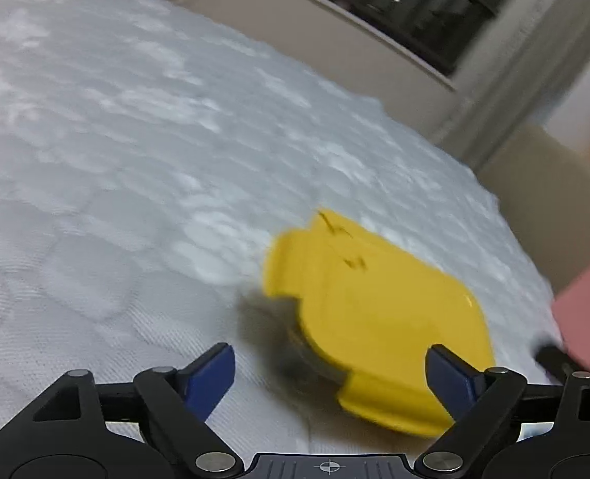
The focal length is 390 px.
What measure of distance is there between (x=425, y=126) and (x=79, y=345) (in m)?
2.187

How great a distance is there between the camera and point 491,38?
5.819 ft

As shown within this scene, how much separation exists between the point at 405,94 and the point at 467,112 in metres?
0.365

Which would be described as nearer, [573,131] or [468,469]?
[468,469]

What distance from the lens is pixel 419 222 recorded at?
638 mm

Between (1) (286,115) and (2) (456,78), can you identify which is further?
(2) (456,78)

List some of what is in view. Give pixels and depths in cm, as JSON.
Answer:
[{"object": "yellow plastic lid", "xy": [370, 308], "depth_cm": 27.1}, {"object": "pale quilted bedcover", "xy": [122, 164], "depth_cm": 35.4}]

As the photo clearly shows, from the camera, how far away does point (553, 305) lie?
706mm

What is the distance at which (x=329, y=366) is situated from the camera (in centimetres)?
22.2

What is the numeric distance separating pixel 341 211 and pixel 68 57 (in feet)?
1.565

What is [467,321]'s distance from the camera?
0.317 meters

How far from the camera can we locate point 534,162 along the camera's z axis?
114.6cm

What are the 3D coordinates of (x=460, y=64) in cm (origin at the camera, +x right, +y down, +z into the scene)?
(92.0, -101.9, 190.8)

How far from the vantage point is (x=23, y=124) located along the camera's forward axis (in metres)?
0.313

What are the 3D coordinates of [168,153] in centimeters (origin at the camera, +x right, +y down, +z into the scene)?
(-14.3, -9.7, 41.0)

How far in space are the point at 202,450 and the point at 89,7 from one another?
0.974m

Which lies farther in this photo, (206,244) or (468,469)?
(206,244)

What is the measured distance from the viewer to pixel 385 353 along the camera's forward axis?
0.243 metres
